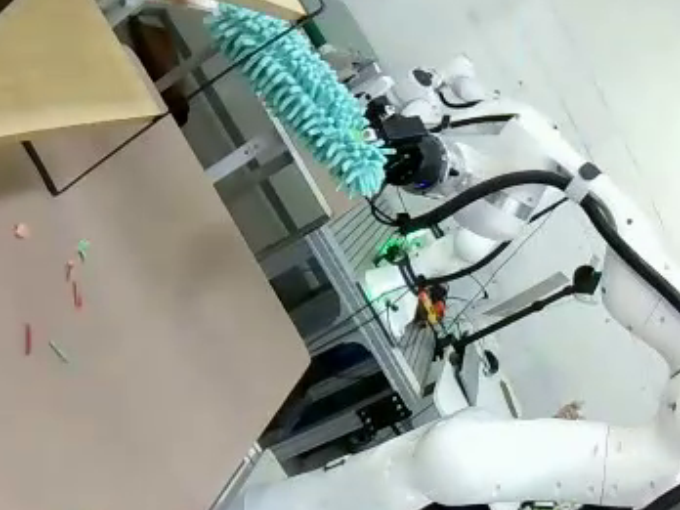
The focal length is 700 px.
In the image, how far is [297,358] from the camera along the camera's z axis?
3.678 ft

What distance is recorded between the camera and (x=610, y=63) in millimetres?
3455

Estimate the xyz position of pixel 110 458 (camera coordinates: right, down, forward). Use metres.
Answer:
(-0.224, 0.195, 0.641)

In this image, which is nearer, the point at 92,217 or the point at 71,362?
the point at 71,362

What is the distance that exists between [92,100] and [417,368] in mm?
1813

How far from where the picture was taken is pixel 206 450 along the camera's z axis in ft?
2.581

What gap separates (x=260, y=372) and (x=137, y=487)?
13.80 inches

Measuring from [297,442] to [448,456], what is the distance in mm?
1472

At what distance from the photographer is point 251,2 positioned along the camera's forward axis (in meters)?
0.504

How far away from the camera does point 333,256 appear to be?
2.092 metres

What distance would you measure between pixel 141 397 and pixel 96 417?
81 mm

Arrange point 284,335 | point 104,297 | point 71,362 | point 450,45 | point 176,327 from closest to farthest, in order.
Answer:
point 71,362 → point 104,297 → point 176,327 → point 284,335 → point 450,45

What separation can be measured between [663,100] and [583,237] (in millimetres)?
859

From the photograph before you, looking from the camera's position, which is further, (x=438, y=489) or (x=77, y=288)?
(x=438, y=489)

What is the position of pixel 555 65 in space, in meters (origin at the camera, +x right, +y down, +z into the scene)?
(1.134, -1.011, 3.529)

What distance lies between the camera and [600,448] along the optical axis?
0.836m

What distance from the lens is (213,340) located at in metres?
0.915

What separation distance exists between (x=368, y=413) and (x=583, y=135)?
7.023 ft

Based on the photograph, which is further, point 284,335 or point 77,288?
point 284,335

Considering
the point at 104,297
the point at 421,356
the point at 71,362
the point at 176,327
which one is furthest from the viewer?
the point at 421,356

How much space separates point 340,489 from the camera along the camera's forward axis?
971mm

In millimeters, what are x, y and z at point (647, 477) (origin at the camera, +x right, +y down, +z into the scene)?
(395, 268, 805)

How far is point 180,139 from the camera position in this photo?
1.108 meters
